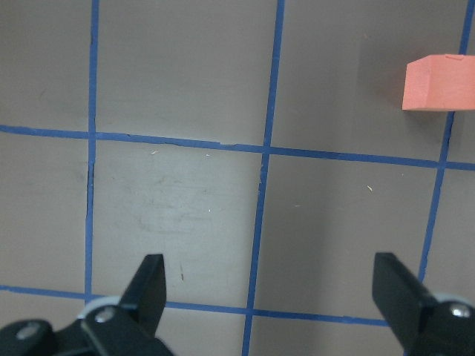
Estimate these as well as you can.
### If the hand keeps moving straight where it points, how far until the fingertips are level with the orange block? Round it. Tell me briefly.
27 centimetres.

### To center the gripper on the orange block, go left or right? Tell me briefly.
Right, no doubt.

### Measure how far the orange block sits above or below the gripper's centerline in the wrist view. Round it. Tell me briefly.
10 centimetres up in the tool frame.

